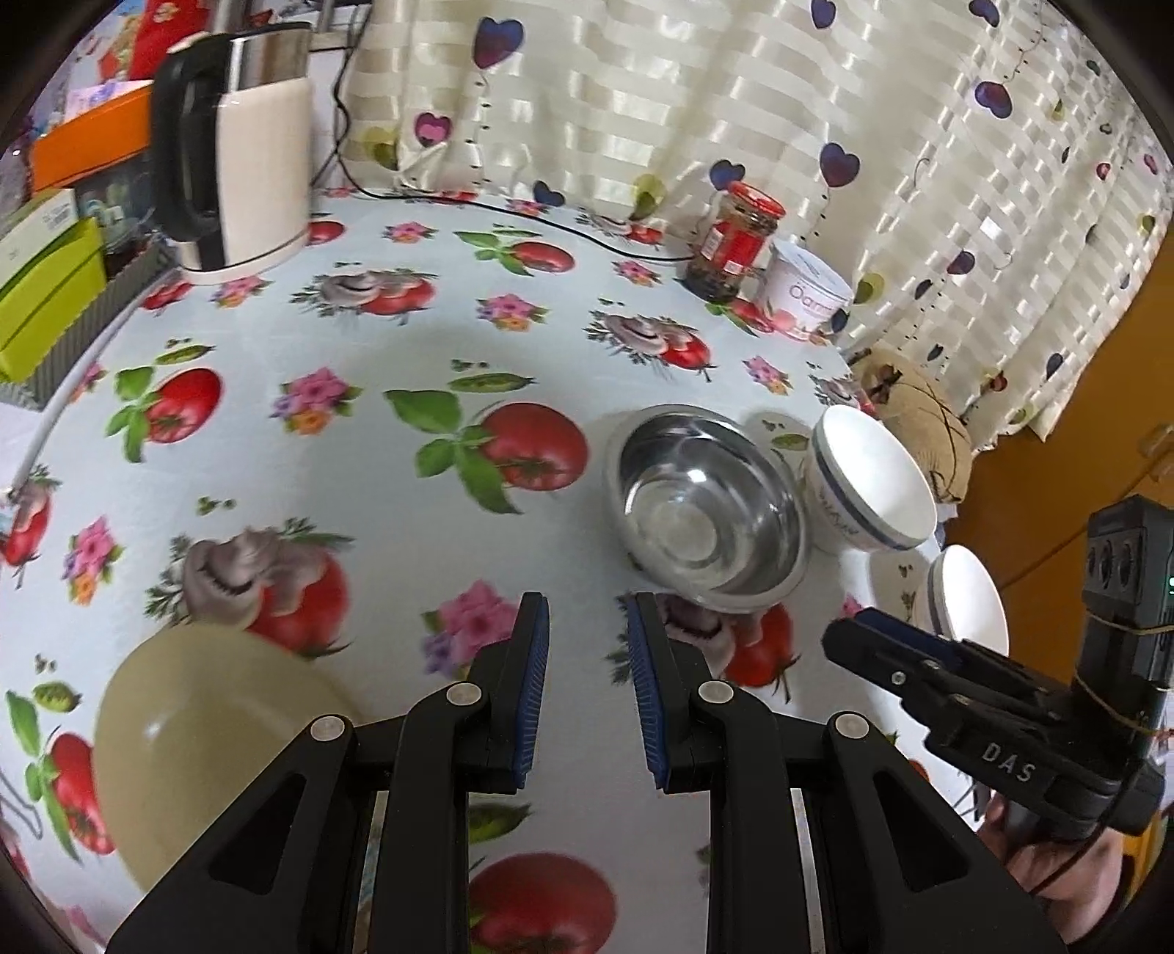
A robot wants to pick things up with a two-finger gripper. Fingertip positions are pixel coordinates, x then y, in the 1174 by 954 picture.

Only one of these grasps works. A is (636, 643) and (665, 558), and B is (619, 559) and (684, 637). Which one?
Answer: A

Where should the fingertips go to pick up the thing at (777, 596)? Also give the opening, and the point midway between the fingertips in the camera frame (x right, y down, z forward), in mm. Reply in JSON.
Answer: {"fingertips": [[565, 576], [648, 527]], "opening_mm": 57, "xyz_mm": [13, 29, 229]}

